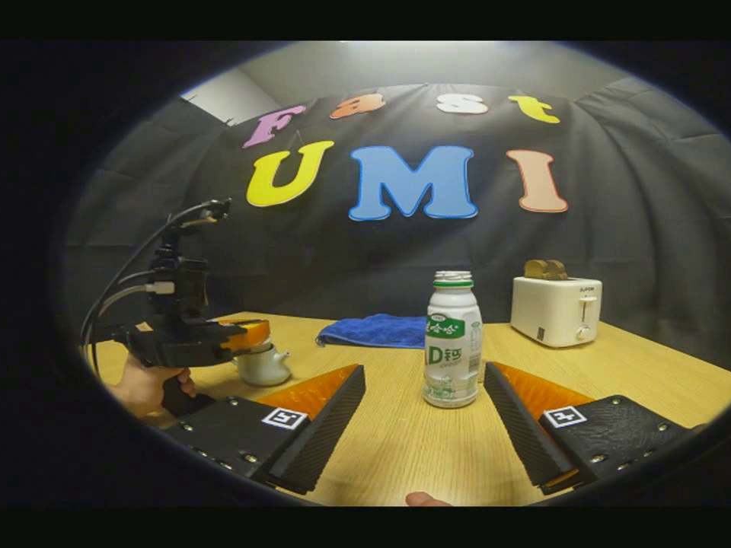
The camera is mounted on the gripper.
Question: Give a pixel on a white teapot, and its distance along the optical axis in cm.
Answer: <262, 368>, 26.6 centimetres

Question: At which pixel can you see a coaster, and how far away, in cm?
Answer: I don't see any coaster in this image.

